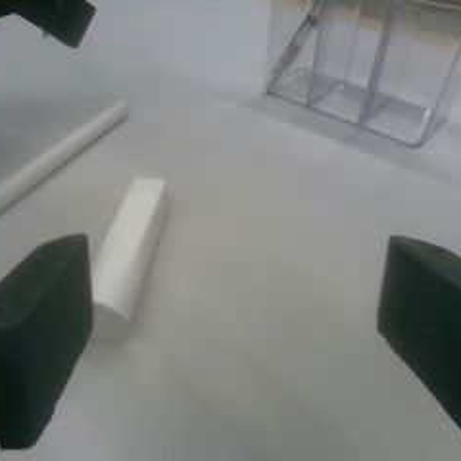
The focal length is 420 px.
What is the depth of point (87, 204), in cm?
24.2
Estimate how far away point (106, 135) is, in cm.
29.5
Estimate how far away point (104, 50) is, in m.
0.40
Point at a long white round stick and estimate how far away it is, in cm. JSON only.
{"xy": [16, 187], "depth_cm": 24.2}
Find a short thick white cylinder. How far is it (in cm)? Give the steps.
Location: (131, 239)
Edge pixels: (99, 251), (146, 265)
Span in the image = sqrt((146 - 99)^2 + (265 - 251)^2) = 49 px
Physical span ≈ 2.2 cm
Depth = focal length * physical span / span in the image = 420 * 2.2 / 49 = 18.9 cm
